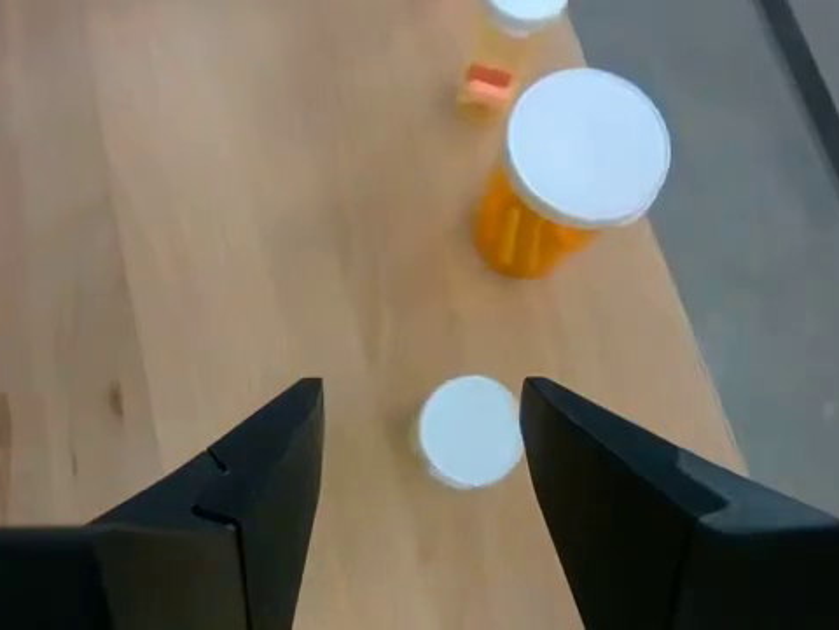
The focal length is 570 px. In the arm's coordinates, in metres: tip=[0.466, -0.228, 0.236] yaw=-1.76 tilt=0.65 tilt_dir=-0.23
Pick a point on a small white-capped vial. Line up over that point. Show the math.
Small white-capped vial: pixel (469, 431)
Going straight down, the gripper lands at: (408, 435)
Gap right in the picture ≈ 0.018 m
Gap up in the picture ≈ 0.000 m
Picture right, in the arm's axes = (cos(yaw), sin(yaw)) = (cos(-1.76), sin(-1.76)) = (-0.188, -0.982)
Picture up, in the arm's axes = (-sin(yaw), cos(yaw)) = (0.982, -0.188)
Move = gap right * picture right + gap up * picture up = 0.018 * (-0.188, -0.982) + 0.000 * (0.982, -0.188) = (-0.003, -0.018) m
Goal = tip + move = (0.466, -0.228) + (-0.003, -0.018) = (0.463, -0.246) m
Distance to move = sqrt((-0.003)^2 + (-0.018)^2) = 0.018 m
Lined up already (within 0.02 m)? 0.018 < 0.02, so yes
